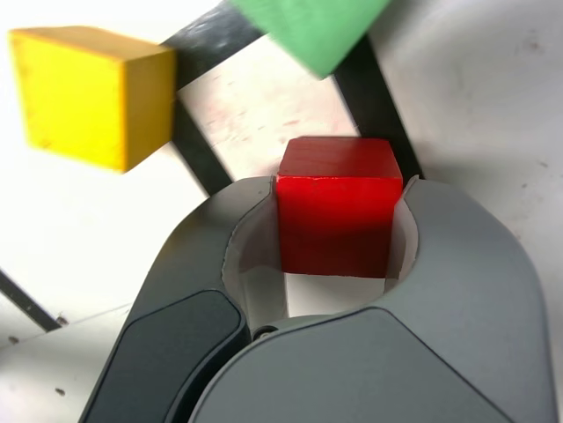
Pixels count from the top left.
Can you tell how far the spot at <282, 133> is from the camera? -> approx. 15.0 centimeters
Work out how far the spot at <21, 179> is from the camera's viewpoint. -> approx. 18.9 centimeters
How much more distant from the viewpoint is the spot at <545, 248> than the spot at <184, 302>? -> approx. 8.1 centimeters
What's the extra depth of the spot at <195, 175> beyond the spot at <145, 113>? -> approx. 3.8 centimeters
Depth to the spot at <399, 55>, please. -> approx. 12.7 centimeters
Estimate the true distance between the spot at <184, 302> and the spot at <399, 55>. -> approx. 11.5 centimeters
